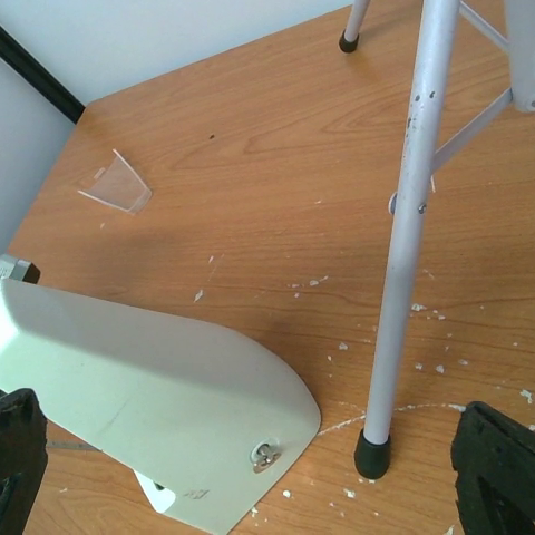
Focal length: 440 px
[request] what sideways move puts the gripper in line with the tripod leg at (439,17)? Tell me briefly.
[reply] Roughly 7.0 cm right.
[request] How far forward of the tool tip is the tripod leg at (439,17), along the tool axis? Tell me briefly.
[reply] 11.9 cm from the fingertips.
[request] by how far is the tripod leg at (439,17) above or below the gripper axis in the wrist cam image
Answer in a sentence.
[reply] That's 8.1 cm up, gripper frame.
